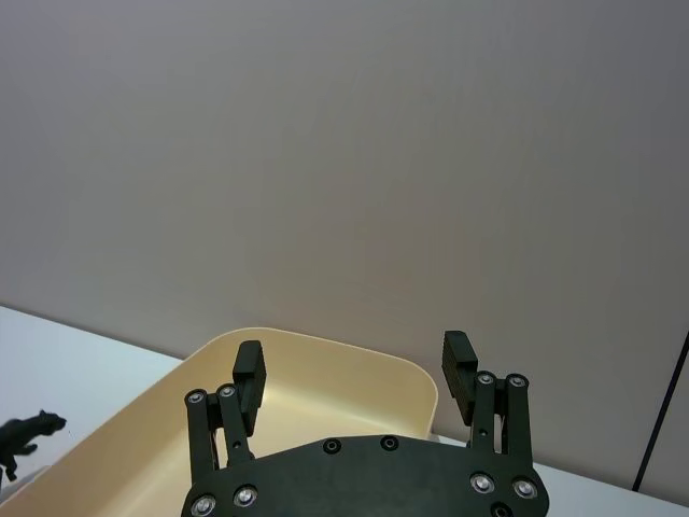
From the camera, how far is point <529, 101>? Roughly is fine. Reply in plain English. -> The image puts point <529, 101> at a depth of 28 centimetres.
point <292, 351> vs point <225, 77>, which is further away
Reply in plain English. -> Given point <292, 351> and point <225, 77>, the farther one from the lens is point <292, 351>.
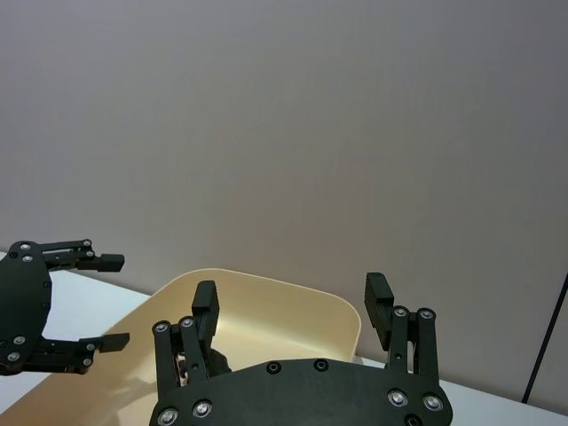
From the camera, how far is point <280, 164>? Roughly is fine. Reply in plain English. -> The image puts point <280, 164> at a depth of 37 centimetres.
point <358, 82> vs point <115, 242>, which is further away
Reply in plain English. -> Given point <358, 82> and point <115, 242>, the farther one from the lens is point <115, 242>.
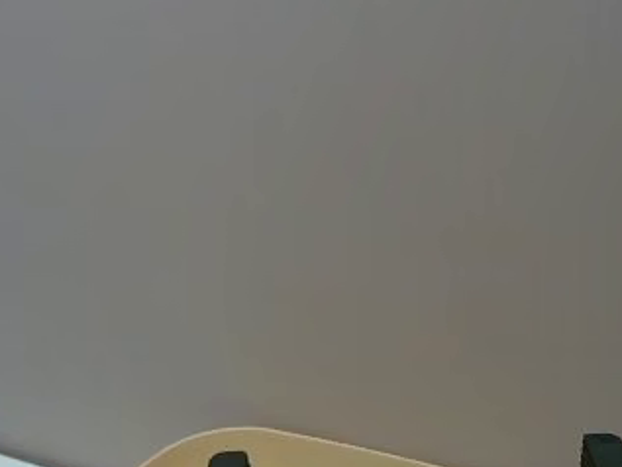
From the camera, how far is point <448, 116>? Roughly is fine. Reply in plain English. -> The image puts point <448, 116> at a depth of 34 centimetres.
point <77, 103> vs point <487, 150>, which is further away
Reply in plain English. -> Given point <77, 103> and point <487, 150>, the farther one from the lens is point <77, 103>.
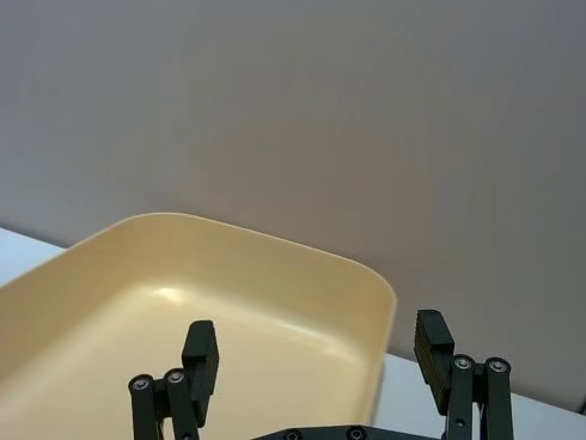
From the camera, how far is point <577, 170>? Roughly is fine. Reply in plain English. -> The image puts point <577, 170> at a depth of 31 centimetres.
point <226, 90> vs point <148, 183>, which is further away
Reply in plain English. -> Given point <226, 90> and point <148, 183>, the farther one from the lens is point <148, 183>.
